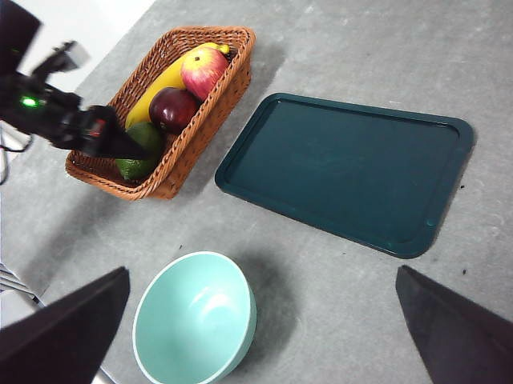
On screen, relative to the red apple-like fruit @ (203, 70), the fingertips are lower.
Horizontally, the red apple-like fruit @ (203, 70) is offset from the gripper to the left.
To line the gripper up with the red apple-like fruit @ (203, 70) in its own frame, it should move 3.1 inches to the left and 1.9 inches up.
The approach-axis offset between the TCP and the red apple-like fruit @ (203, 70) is 16.1 inches.
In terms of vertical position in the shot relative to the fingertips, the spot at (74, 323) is further down.
